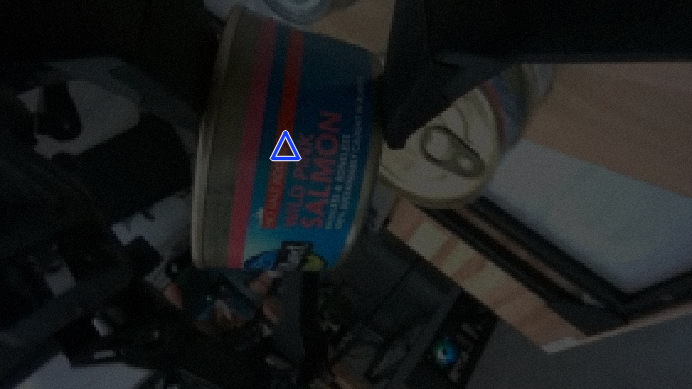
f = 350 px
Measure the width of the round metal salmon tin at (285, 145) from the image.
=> 43 millimetres
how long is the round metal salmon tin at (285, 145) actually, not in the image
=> 65 millimetres
